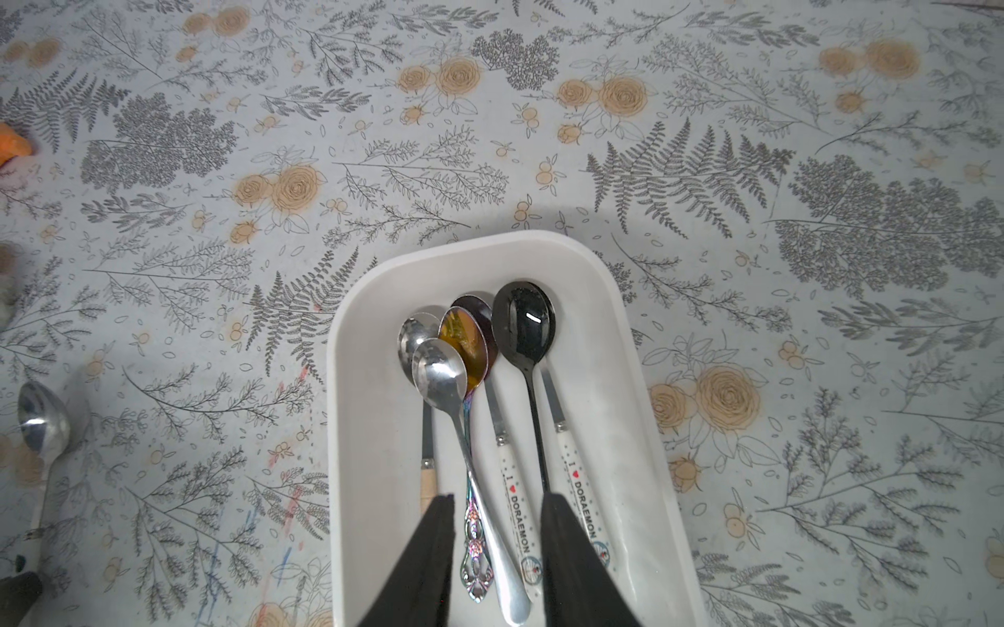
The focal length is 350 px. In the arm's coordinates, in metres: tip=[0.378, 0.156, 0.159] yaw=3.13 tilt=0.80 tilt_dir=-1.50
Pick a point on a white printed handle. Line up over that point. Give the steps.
White printed handle: at (587, 506)
Where the gripper would land: (518, 474)
Offset right in the picture ≈ 0.041 m
Offset up in the picture ≈ -0.016 m
Picture right, in the arm's axes = (cos(yaw), sin(yaw)) = (cos(3.13), sin(3.13)) = (-1.000, 0.012)
Picture up, in the arm's axes = (-sin(yaw), cos(yaw)) = (-0.012, -1.000)
Move = offset right × picture right + offset up × picture up = 0.041 × (-1.000, 0.012) + (-0.016) × (-0.012, -1.000) = (-0.041, 0.016) m
Target = tip + move = (0.378, 0.156) + (-0.041, 0.016) = (0.337, 0.172) m
Distance to move = √((-0.041)² + 0.016²) = 0.044 m
Lined up before the move (within 0.02 m)? 0.044 ≥ 0.02, so no
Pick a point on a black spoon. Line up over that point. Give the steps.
Black spoon: at (521, 308)
Where the gripper would land: (518, 474)
Offset right in the picture ≈ 0.004 m
Offset up in the picture ≈ 0.097 m
Picture right, in the arm's axes = (cos(yaw), sin(yaw)) = (cos(3.13), sin(3.13)) = (-1.000, 0.012)
Picture up, in the arm's axes = (-sin(yaw), cos(yaw)) = (-0.012, -1.000)
Move = offset right × picture right + offset up × picture up = 0.004 × (-1.000, 0.012) + 0.097 × (-0.012, -1.000) = (-0.005, -0.097) m
Target = tip + move = (0.378, 0.156) + (-0.005, -0.097) = (0.373, 0.059) m
Distance to move = √((-0.005)² + (-0.097)²) = 0.097 m
Lined up before the move (within 0.02 m)? 0.097 ≥ 0.02, so no
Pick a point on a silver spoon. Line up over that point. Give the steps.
Silver spoon: at (437, 369)
Where the gripper would land: (518, 474)
Offset right in the picture ≈ -0.052 m
Offset up in the picture ≈ 0.060 m
Picture right, in the arm's axes = (cos(yaw), sin(yaw)) = (cos(3.13), sin(3.13)) = (-1.000, 0.012)
Picture up, in the arm's axes = (-sin(yaw), cos(yaw)) = (-0.012, -1.000)
Move = offset right × picture right + offset up × picture up = -0.052 × (-1.000, 0.012) + 0.060 × (-0.012, -1.000) = (0.051, -0.061) m
Target = tip + move = (0.378, 0.156) + (0.051, -0.061) = (0.429, 0.095) m
Distance to move = √(0.051² + (-0.061)²) = 0.080 m
Lined up before the move (within 0.02 m)? 0.080 ≥ 0.02, so no
